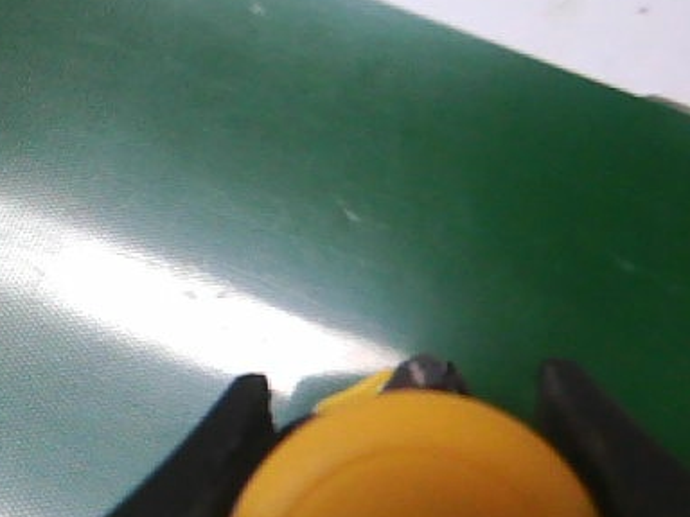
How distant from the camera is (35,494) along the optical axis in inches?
7.72

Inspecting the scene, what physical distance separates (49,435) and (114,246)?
0.138ft

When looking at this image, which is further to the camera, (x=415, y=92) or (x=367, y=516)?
(x=415, y=92)

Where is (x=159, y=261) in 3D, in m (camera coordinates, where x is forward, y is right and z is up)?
(0.201, -0.041, 0.000)

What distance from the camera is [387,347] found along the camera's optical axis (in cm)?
19.7

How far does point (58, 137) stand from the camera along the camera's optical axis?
207 millimetres

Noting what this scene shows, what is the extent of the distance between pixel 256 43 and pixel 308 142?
27 mm

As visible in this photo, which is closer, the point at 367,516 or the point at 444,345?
the point at 367,516

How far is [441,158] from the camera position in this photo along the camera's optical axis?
0.20 m

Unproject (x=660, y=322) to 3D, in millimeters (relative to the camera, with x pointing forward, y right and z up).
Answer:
(194, 70, -14)

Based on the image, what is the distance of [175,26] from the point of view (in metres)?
0.21

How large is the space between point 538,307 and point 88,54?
11.9 cm

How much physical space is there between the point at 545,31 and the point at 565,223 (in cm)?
10.3

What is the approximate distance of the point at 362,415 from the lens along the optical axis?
0.09 metres

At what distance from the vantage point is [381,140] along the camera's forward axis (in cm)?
20.2

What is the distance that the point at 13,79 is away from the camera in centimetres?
20.9

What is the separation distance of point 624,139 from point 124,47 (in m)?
0.12

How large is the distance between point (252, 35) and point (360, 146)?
37mm

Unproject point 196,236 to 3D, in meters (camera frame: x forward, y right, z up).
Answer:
(0.202, -0.033, 0.005)

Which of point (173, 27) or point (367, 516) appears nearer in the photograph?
point (367, 516)

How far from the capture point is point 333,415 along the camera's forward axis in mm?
96
